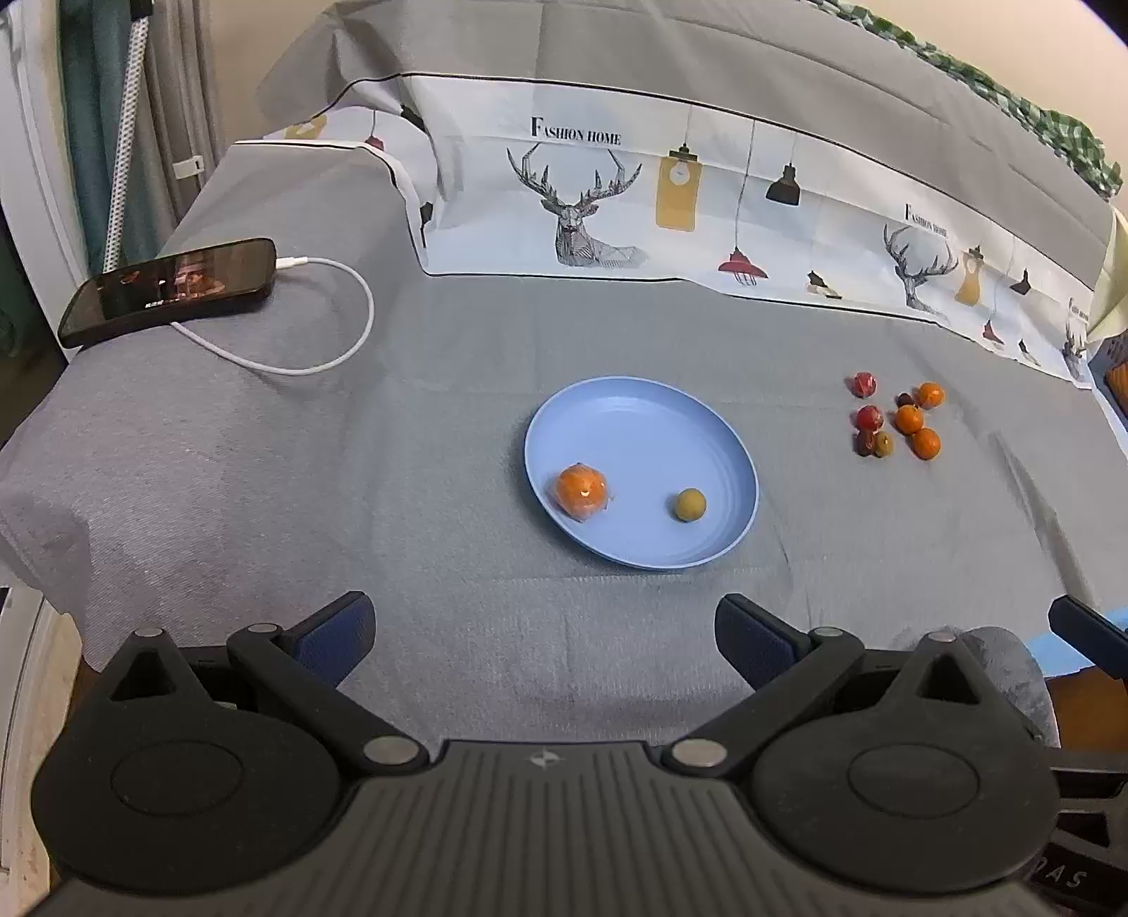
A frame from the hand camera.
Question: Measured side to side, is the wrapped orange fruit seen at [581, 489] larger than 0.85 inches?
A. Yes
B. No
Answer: A

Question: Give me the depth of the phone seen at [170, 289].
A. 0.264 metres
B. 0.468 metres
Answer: A

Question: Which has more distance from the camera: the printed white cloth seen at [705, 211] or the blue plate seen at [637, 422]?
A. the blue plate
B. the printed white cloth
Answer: B

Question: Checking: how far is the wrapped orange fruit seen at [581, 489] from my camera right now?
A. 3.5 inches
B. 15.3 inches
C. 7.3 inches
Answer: B

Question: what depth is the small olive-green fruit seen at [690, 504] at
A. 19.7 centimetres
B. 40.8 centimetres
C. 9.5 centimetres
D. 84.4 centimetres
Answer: B

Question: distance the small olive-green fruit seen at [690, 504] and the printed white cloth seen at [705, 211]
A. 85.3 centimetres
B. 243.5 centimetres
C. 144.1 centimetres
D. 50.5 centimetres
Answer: D

